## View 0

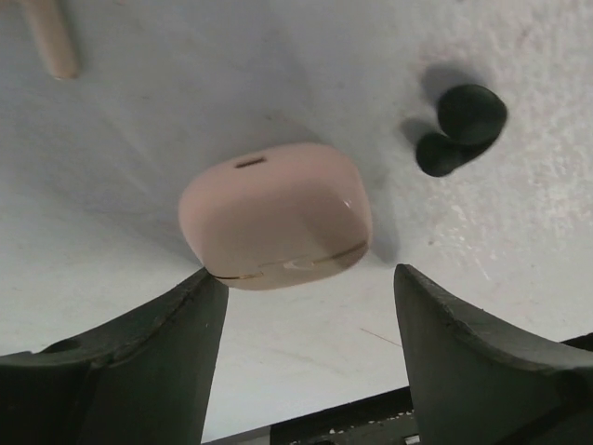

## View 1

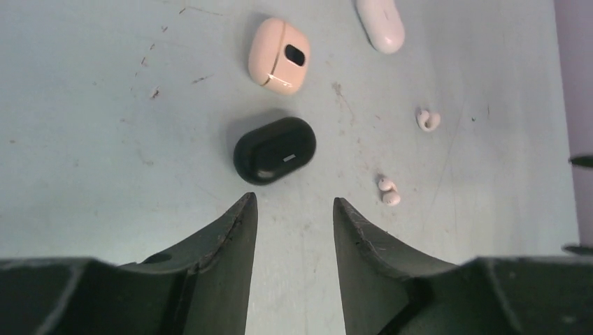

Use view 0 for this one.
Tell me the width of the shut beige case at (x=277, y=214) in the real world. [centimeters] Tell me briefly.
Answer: Something like 5 cm.
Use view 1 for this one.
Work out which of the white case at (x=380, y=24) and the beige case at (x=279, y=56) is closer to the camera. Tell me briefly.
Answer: Should be the beige case.
